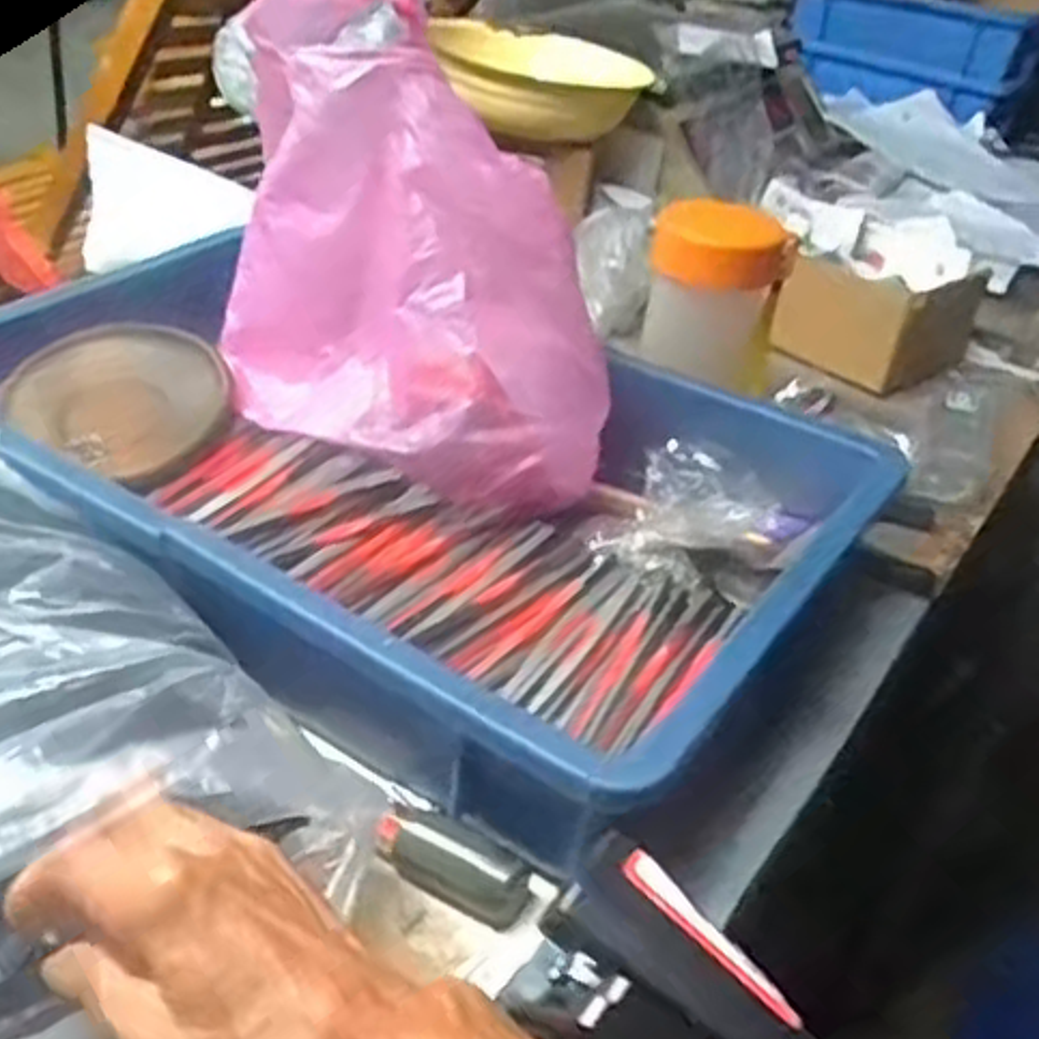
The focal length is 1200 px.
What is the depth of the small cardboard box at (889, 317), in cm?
82.7
